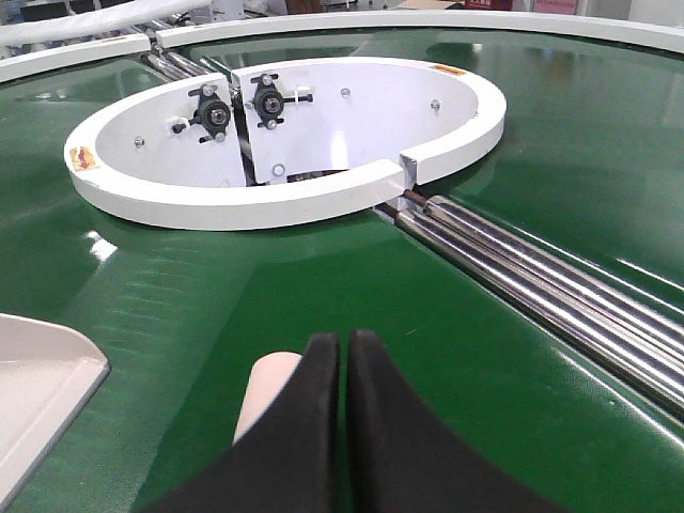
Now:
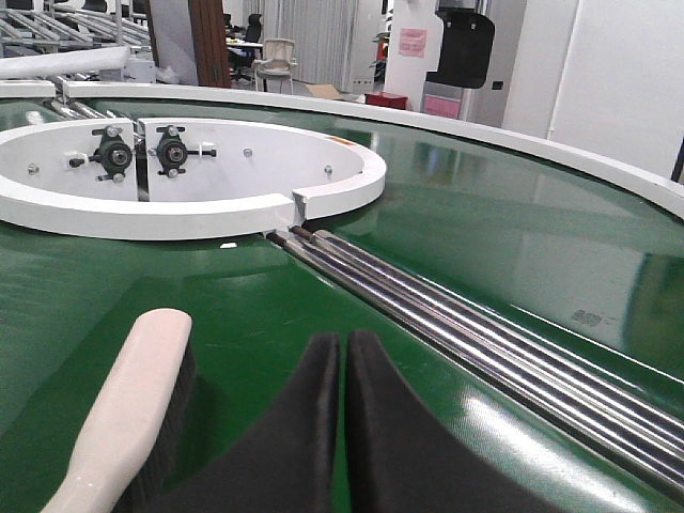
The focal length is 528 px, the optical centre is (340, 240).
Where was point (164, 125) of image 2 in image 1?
[257, 75]
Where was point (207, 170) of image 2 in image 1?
[305, 116]
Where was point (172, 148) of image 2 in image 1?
[268, 98]
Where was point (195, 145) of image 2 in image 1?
[290, 92]
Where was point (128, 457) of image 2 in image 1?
out of view
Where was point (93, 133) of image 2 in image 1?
[190, 94]
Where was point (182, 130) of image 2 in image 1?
[276, 78]
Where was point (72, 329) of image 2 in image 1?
[192, 351]
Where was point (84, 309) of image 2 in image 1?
[202, 324]
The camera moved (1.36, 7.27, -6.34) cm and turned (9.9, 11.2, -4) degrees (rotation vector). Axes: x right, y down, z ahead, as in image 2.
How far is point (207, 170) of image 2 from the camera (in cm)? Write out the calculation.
In image 1: (305, 116)
Lens distortion: small
Corrected for the turn = (305, 116) rotated by (-9.9, -11.2, 4) degrees = (206, 202)
Parallax in y = 202 - 170 = 32 px
Pixels from centre = 202 - 240 = -38 px
Depth = (focal length * move down - pixels from centre * move ahead) / parallax = (528 * 7.27 - (-38) * (-6.34)) / 32 = (3838.56 - 240.92) / 32 = 3597.64 / 32 = 112.4 cm
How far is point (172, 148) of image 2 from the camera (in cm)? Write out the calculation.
In image 1: (268, 98)
Lens distortion: small
Corrected for the turn = (268, 98) rotated by (-9.9, -11.2, 4) degrees = (170, 180)
Parallax in y = 180 - 148 = 32 px
Pixels from centre = 180 - 240 = -60 px
Depth = (focal length * move down - pixels from centre * move ahead) / parallax = (528 * 7.27 - (-60) * (-6.34)) / 32 = (3838.56 - 380.4) / 32 = 3458.16 / 32 = 108.1 cm
